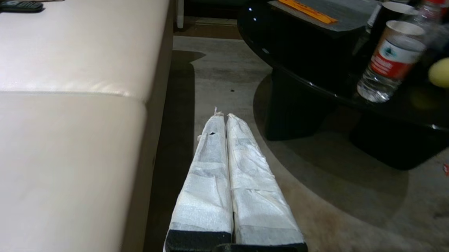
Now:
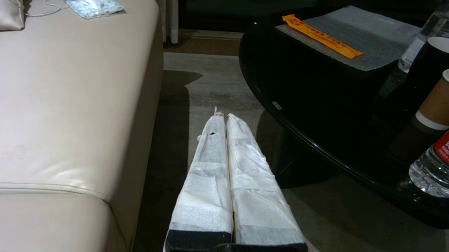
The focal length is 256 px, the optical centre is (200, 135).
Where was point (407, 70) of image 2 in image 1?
[370, 31]
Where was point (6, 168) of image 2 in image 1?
[74, 81]
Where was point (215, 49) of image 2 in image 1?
[216, 33]
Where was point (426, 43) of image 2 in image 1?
[382, 6]
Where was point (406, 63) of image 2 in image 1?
[370, 25]
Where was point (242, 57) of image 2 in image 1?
[239, 21]
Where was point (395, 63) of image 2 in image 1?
[364, 28]
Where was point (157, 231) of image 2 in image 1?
[170, 169]
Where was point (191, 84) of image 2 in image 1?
[196, 61]
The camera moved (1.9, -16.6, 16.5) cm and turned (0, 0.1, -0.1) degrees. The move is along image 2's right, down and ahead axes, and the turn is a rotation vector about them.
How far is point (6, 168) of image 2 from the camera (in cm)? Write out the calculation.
In image 1: (74, 81)
Lens distortion: small
With the camera's turn undone = (74, 81) rotated by (0, -0.1, 0.1) degrees = (74, 81)
Shift in y = 81 - 168 = -87 px
Pixels from centre = 81 - 135 = -54 px
Depth = (focal length * move down - pixels from centre * move ahead) / shift = (256 * (-16.6) - (-54) * 16.5) / (-87) = (-4249.6 - (-891)) / (-87) = -3358.6 / (-87) = 38.6 cm
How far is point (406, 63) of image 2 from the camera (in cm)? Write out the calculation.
In image 1: (370, 25)
Lens distortion: small
With the camera's turn undone = (370, 25) rotated by (0, -0.1, 0.1) degrees = (370, 25)
Shift in y = 25 - 63 = -38 px
Pixels from centre = 25 - 135 = -110 px
Depth = (focal length * move down - pixels from centre * move ahead) / shift = (256 * (-16.6) - (-110) * 16.5) / (-38) = (-4249.6 - (-1815)) / (-38) = -2434.6 / (-38) = 64.1 cm
